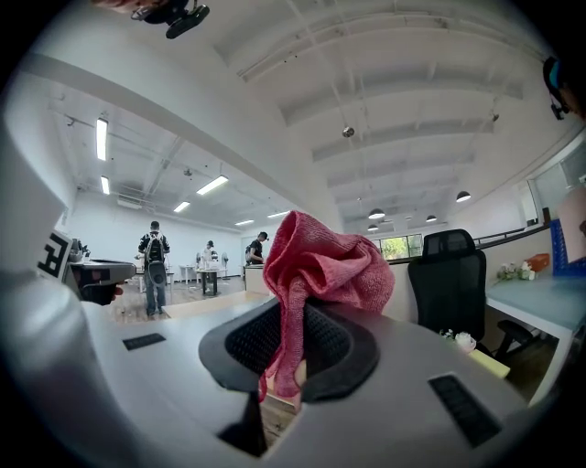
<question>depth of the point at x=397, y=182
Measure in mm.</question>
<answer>3957 mm</answer>
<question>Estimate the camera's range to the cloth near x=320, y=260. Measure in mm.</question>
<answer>95 mm</answer>
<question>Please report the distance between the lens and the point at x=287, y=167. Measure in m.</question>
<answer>2.276 m</answer>
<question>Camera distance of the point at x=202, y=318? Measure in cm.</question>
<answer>60.4 cm</answer>
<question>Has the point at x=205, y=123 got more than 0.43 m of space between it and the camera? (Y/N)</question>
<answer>Y</answer>
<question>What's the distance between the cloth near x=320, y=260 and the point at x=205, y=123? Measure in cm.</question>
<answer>155.4 cm</answer>
